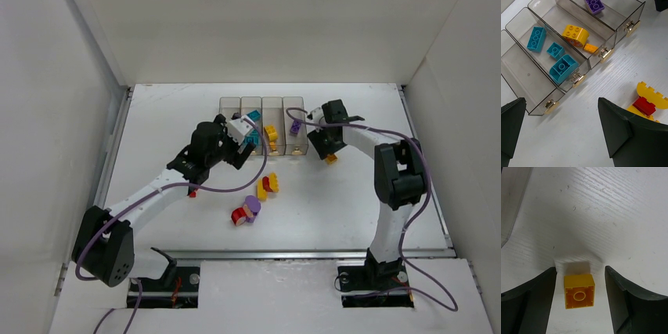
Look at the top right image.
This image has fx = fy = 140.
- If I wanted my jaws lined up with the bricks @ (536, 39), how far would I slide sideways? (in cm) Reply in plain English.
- 7.0cm left, roughly.
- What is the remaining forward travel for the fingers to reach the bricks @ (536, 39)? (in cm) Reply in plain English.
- About 23.5cm, forward only.
